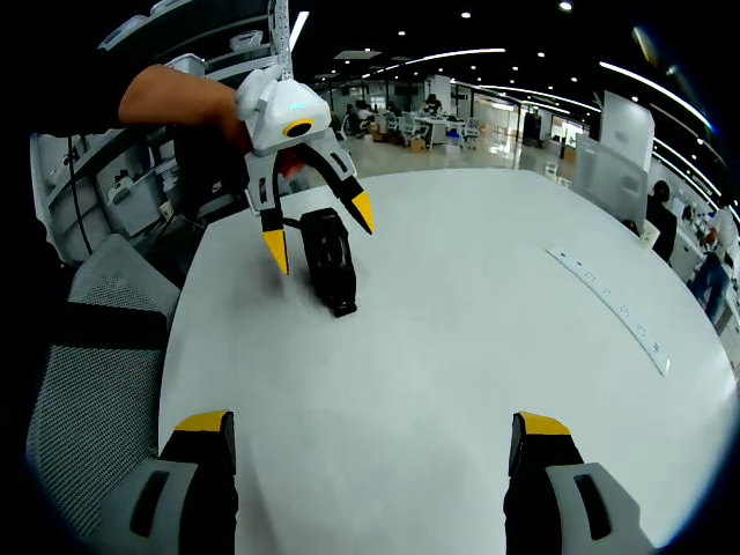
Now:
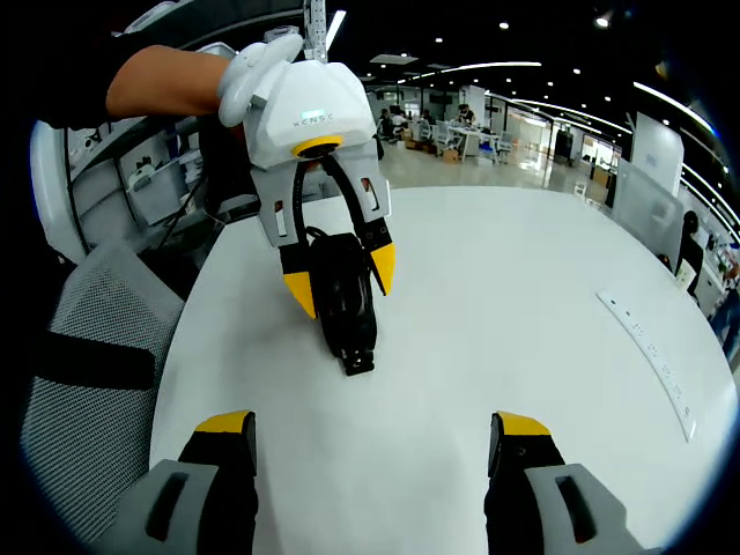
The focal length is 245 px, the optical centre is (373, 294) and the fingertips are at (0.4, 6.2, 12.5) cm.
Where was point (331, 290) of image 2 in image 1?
[319, 243]
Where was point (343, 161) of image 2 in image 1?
[315, 143]
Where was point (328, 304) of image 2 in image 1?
[316, 256]
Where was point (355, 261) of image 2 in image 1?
[335, 226]
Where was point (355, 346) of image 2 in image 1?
[341, 294]
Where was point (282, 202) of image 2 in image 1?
[265, 179]
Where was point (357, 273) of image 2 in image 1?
[338, 234]
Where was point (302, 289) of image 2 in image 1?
[280, 247]
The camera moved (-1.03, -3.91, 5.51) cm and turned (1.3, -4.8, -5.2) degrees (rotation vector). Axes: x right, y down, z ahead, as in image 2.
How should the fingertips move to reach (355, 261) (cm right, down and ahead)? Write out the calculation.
In image 1: (335, 226)
Lens distortion: too large to triangulate
Depth ≈ 17.7 cm
Right of the camera = (x − centre x) × depth / focal length = (355 − 373) × 17.7 / 245 = -1.3 cm
Down from the camera = (y − centre y) × depth / focal length = (261 − 294) × 17.7 / 245 = -2.4 cm
Offset = (right, down, depth) − fingertips = (-1.3, -2.4, 17.7) − (0.4, 6.2, 12.5) = (-1.7, -8.6, 5.2) cm
Between the fingers? no
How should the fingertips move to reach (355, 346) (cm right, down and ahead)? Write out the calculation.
In image 1: (341, 294)
Lens distortion: small
Without the rotation = (341, 294) rotated by (-1.3, 4.8, 5.2) degrees = (362, 298)
Shift in y = 298 − 346 = -48 px
Pixels from centre = 298 − 294 = 4 px
Depth = (focal length × move down − pixels from centre × move ahead) / shift = (245 × (-3.91) − 4 × 5.51) / (-48) = (-957.95 − 22.04) / (-48) = -979.99 / (-48) = 20.4 cm
Right of the camera = (x − centre x) × depth / focal length = (355 − 373) × 20.4 / 245 = -1.5 cm
Down from the camera = (y − centre y) × depth / focal length = (346 − 294) × 20.4 / 245 = 4.3 cm
Offset = (right, down, depth) − fingertips = (-1.5, 4.3, 20.4) − (0.4, 6.2, 12.5) = (-1.9, -1.9, 7.9) cm
Between the fingers? no
